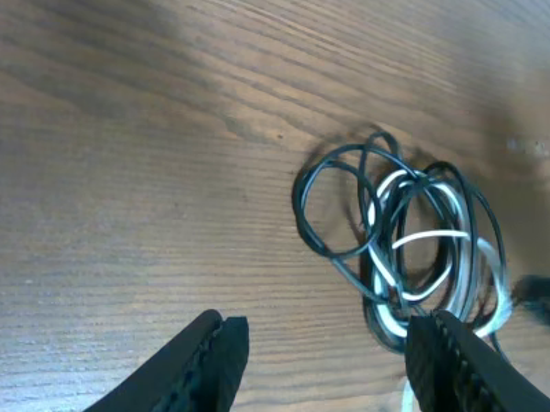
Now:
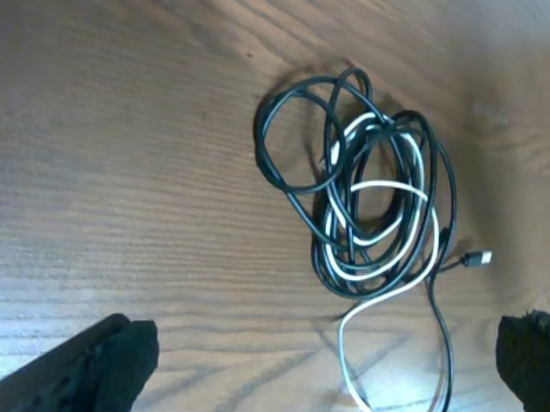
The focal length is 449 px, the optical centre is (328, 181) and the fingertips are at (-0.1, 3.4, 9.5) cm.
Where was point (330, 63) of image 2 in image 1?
[357, 130]
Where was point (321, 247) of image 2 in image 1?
[372, 308]
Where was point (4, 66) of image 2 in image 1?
[71, 185]
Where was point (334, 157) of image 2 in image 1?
[371, 218]
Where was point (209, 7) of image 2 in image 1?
[240, 101]
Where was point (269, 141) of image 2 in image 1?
[308, 212]
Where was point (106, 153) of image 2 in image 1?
[161, 246]
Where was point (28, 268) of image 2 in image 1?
[103, 361]
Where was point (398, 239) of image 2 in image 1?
[450, 288]
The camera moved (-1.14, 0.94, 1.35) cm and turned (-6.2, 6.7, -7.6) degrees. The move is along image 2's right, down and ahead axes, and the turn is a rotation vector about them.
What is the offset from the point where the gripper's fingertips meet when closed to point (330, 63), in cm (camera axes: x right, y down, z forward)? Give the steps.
In image 1: (357, 130)
Lens distortion: small
Corrected for the turn = (357, 130) rotated by (6.2, -6.7, 7.6) degrees = (314, 81)
Parallax in y = 81 - 63 = 18 px
Pixels from centre = 81 - 181 = -100 px
Depth = (focal length × move down - pixels from centre × move ahead) / parallax = (449 × 0.94 - (-100) × 1.35) / 18 = (422.06 - (-135)) / 18 = 557.06 / 18 = 30.9 cm
Right of the camera = (x - centre x) × depth / focal length = (330 - 328) × 30.9 / 449 = 0.1 cm
Down from the camera = (y - centre y) × depth / focal length = (63 - 181) × 30.9 / 449 = -8.1 cm
From the fingertips = (right, down, depth) - fingertips = (0.1, -8.1, 30.9) - (-0.1, 3.4, 9.5) = (0.2, -11.5, 21.4) cm
Between the fingers? no
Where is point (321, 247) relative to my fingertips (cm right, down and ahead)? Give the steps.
In image 1: (372, 308)
Lens distortion: small
Corrected for the turn = (372, 308) rotated by (6.2, -6.7, 7.6) degrees = (305, 258)
Parallax in x = 305 - 321 = -16 px
Pixels from centre = 305 - 328 = -23 px
Depth = (focal length × move right - pixels from centre × move ahead) / parallax = (449 × (-1.14) - (-23) × 1.35) / (-16) = (-511.86 - (-31.05)) / (-16) = -480.81 / (-16) = 30.1 cm
Right of the camera = (x - centre x) × depth / focal length = (321 - 328) × 30.1 / 449 = -0.5 cm
Down from the camera = (y - centre y) × depth / focal length = (247 - 181) × 30.1 / 449 = 4.4 cm
From the fingertips = (right, down, depth) - fingertips = (-0.5, 4.4, 30.1) - (-0.1, 3.4, 9.5) = (-0.4, 1.0, 20.6) cm
Between the fingers? no
